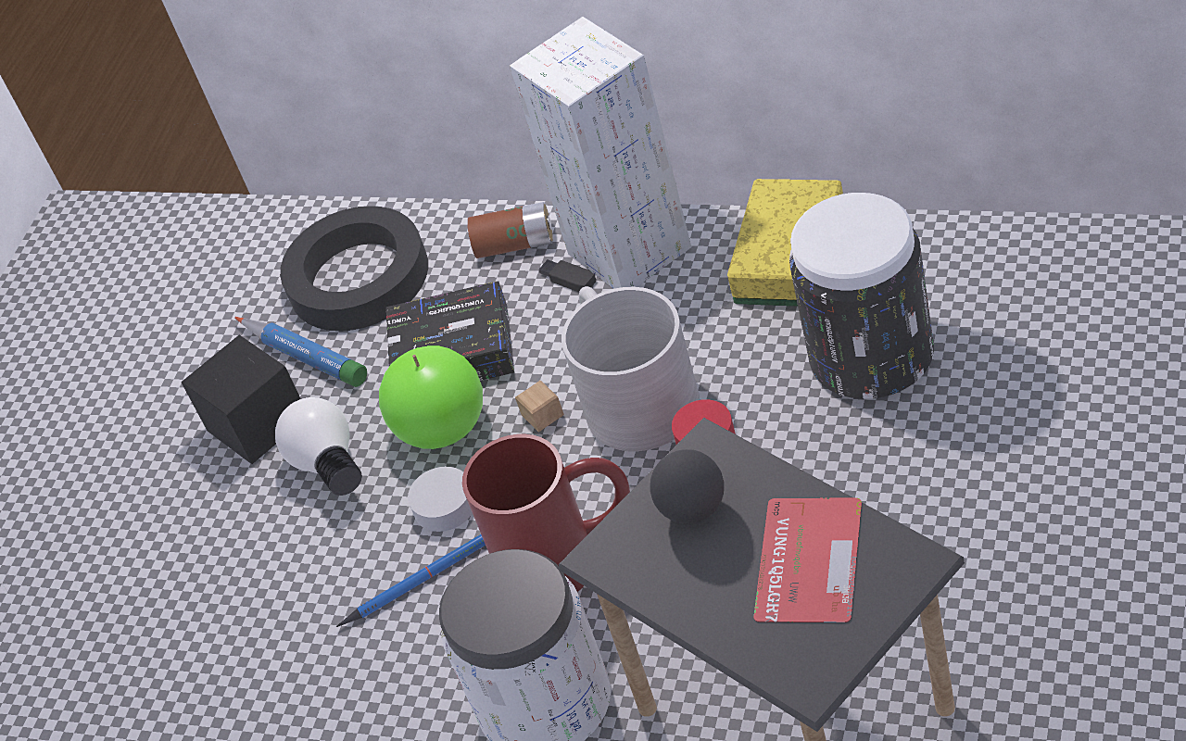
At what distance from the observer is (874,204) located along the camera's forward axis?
138.5cm

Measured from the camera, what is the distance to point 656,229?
1538 millimetres

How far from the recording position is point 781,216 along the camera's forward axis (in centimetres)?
153.1

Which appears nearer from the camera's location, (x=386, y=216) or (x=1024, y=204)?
(x=386, y=216)

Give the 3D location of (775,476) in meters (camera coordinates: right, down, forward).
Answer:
(0.107, 0.062, 1.207)

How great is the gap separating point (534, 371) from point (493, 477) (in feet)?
0.574

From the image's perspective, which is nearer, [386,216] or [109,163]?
[386,216]

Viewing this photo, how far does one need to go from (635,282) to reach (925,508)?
0.311 meters

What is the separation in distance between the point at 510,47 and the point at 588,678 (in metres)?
0.820

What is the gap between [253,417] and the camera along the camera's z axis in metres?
1.499

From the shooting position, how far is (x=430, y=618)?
1388mm

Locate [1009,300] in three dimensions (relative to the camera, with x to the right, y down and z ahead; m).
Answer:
(0.297, -0.050, 1.469)

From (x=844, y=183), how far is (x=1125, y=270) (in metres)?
0.511

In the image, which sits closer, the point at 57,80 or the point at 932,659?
the point at 932,659

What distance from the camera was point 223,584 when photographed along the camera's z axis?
4.750 ft

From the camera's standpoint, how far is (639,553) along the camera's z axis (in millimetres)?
1190

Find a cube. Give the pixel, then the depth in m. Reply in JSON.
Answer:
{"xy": [539, 406], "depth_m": 1.466}

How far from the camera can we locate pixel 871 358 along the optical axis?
139.8 centimetres
